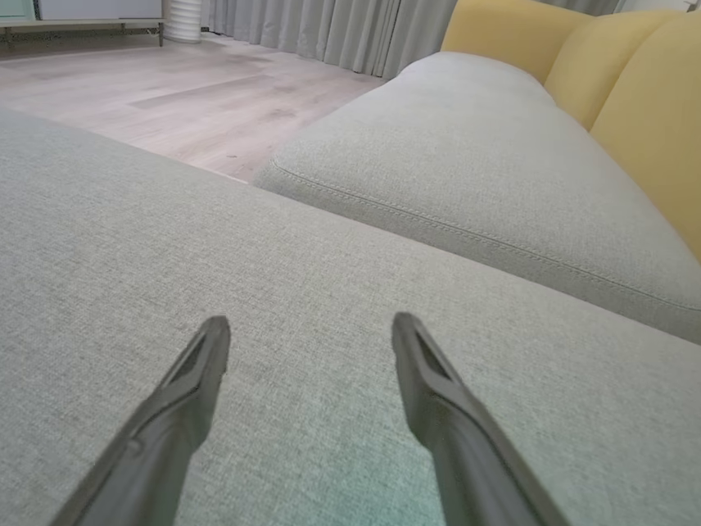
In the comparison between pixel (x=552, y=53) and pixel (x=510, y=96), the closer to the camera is pixel (x=510, y=96).
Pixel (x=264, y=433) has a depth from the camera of 12.5 centimetres.
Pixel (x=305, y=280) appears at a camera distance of 20.5 centimetres.
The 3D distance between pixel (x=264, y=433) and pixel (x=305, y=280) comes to 9.2 centimetres.
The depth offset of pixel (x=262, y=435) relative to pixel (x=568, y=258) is -30.7 centimetres.
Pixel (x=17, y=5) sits 169.6 centimetres from the camera.
